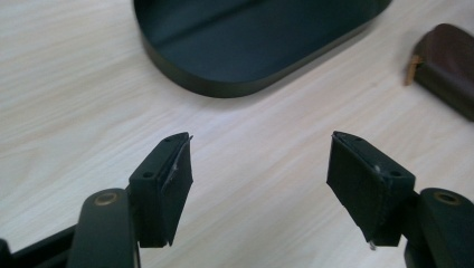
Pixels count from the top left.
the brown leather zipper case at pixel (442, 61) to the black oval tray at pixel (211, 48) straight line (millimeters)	235
